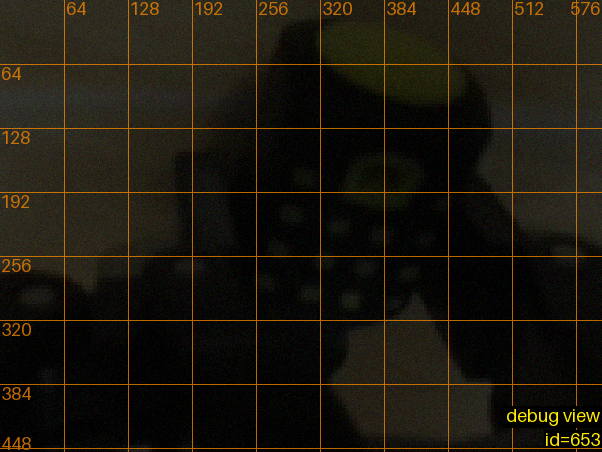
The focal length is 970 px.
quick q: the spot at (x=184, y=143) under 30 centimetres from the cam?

yes

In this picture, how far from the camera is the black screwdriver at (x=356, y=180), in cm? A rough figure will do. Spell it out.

fourteen centimetres

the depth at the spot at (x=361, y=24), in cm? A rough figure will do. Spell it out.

fifteen centimetres

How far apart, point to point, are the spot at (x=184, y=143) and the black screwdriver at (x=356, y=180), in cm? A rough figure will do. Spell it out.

four centimetres

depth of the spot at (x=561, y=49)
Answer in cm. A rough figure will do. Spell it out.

sixteen centimetres

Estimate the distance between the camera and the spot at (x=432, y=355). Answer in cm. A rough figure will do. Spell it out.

nineteen centimetres

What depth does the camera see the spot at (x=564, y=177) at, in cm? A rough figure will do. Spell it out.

seventeen centimetres

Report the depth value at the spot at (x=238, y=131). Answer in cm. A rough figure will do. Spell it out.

sixteen centimetres

